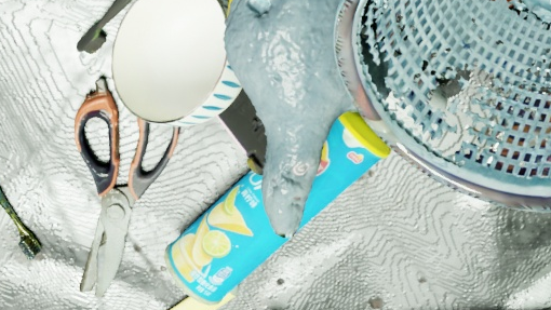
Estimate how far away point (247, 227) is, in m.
0.818
